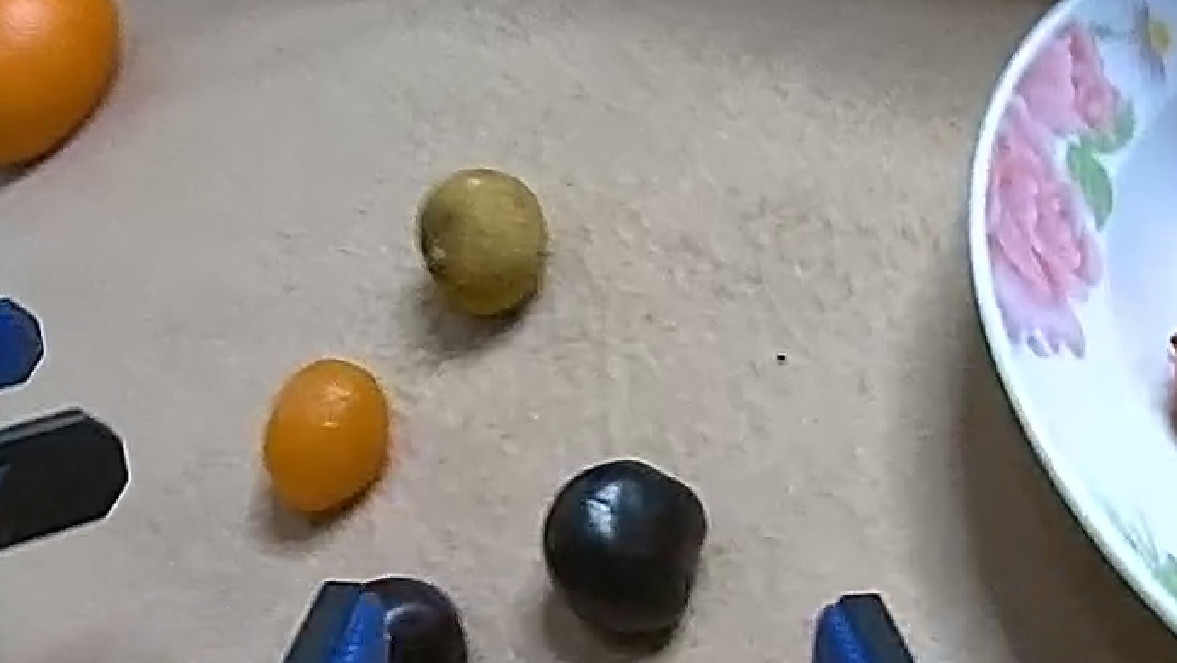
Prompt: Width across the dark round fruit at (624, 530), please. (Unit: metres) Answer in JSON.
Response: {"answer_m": 0.024}

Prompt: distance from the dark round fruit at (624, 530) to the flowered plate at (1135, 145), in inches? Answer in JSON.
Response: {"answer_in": 4.5}

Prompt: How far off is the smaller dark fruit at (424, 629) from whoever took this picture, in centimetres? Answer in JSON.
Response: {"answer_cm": 16.0}

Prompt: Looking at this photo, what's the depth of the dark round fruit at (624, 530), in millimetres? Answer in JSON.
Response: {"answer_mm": 155}

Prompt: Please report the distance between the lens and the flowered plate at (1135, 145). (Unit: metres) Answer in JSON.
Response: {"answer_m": 0.171}

